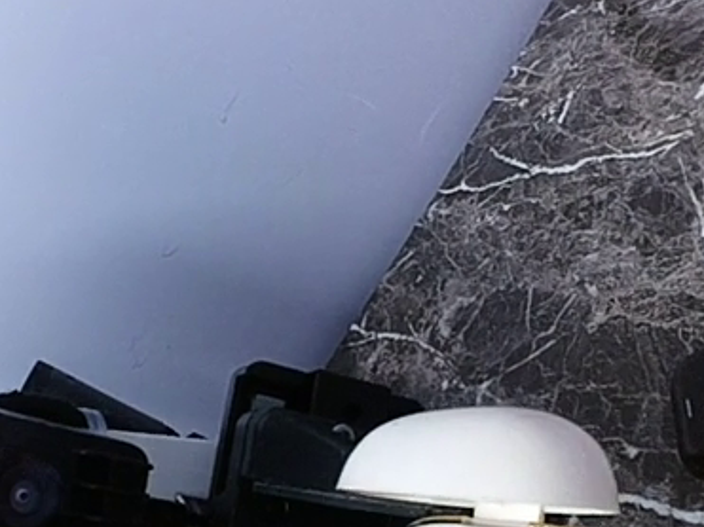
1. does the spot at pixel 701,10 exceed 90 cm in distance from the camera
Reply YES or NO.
NO
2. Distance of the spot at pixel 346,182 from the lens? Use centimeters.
67.4 cm
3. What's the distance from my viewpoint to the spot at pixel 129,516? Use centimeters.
14.0 cm
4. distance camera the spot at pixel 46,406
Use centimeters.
15.2 cm
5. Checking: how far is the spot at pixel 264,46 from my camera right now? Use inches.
24.5 in
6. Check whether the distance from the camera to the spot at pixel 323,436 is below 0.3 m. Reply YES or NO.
YES
